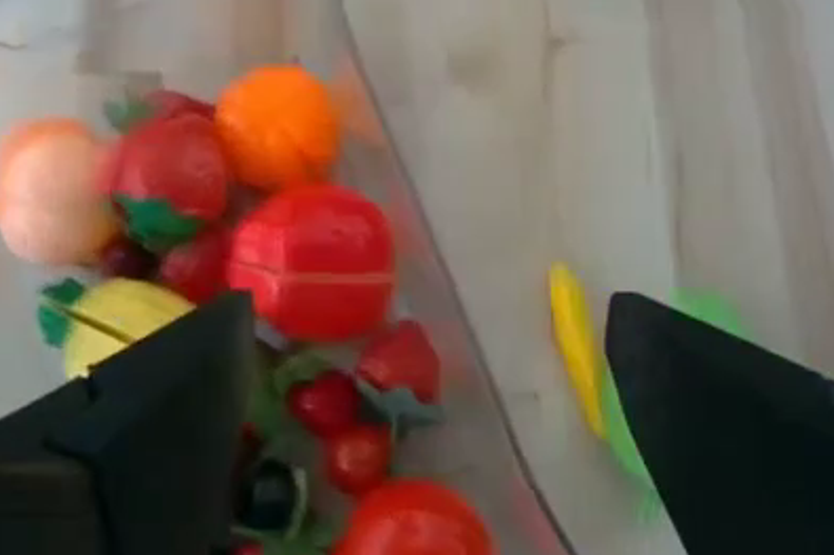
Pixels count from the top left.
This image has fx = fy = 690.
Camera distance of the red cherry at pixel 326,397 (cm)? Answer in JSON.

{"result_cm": 24.0}

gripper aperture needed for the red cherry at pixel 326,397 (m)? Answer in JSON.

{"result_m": 0.023}

